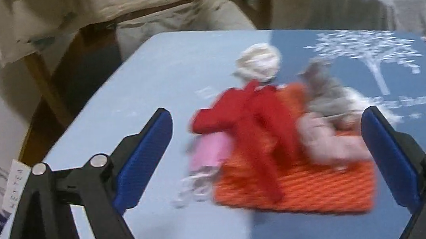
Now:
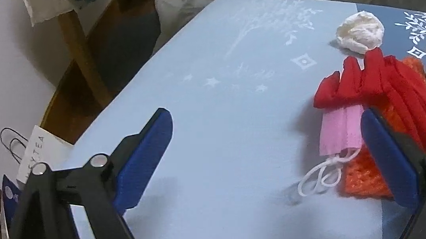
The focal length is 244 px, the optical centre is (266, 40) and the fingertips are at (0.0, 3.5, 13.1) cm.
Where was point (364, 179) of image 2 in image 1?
[229, 191]
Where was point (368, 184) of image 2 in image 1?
[232, 196]
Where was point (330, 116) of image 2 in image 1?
[204, 140]
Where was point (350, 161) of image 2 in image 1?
[212, 176]
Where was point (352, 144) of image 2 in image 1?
[209, 163]
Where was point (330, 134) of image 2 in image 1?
[201, 155]
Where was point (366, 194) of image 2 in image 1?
[231, 203]
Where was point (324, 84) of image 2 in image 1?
[195, 114]
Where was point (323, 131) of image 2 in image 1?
[197, 152]
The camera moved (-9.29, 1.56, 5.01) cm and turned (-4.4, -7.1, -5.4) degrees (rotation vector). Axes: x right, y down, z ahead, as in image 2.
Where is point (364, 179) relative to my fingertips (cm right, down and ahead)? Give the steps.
In image 1: (229, 191)
Lens distortion: too large to triangulate
Depth ≈ 14.3 cm
Right of the camera ≈ 7.0 cm
Down from the camera ≈ 9.9 cm
From the fingertips = (right, down, depth) - fingertips = (7.0, 9.9, 14.3) - (0.0, 3.5, 13.1) = (7.0, 6.4, 1.2) cm
Between the fingers? no
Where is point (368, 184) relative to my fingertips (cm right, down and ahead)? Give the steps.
In image 1: (232, 196)
Lens distortion: too large to triangulate
Depth ≈ 14.0 cm
Right of the camera ≈ 7.2 cm
Down from the camera ≈ 10.3 cm
From the fingertips = (right, down, depth) - fingertips = (7.2, 10.3, 14.0) - (0.0, 3.5, 13.1) = (7.2, 6.8, 0.9) cm
Between the fingers? no
